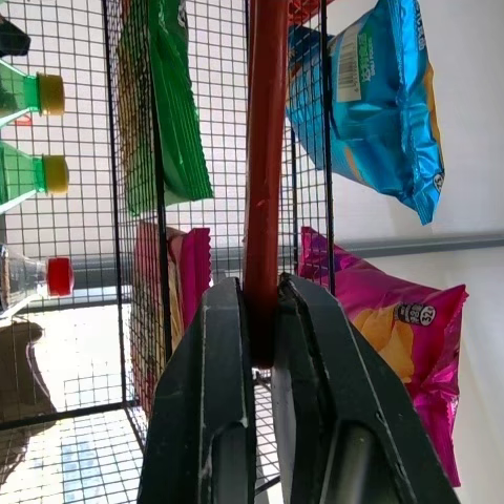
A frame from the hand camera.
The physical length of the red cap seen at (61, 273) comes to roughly 3 centimeters.
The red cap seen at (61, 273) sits 30 centimeters from the camera.
